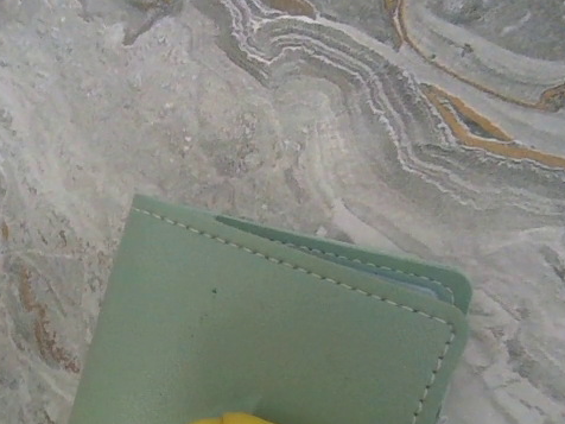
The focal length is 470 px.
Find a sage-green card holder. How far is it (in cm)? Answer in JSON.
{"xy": [331, 341], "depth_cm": 8.5}
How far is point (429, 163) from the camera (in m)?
0.095
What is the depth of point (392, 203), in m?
0.097
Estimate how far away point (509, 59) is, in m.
0.091
